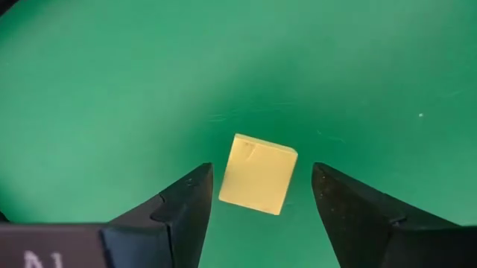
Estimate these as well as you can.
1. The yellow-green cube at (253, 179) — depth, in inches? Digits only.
4.4
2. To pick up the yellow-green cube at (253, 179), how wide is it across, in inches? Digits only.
1.2
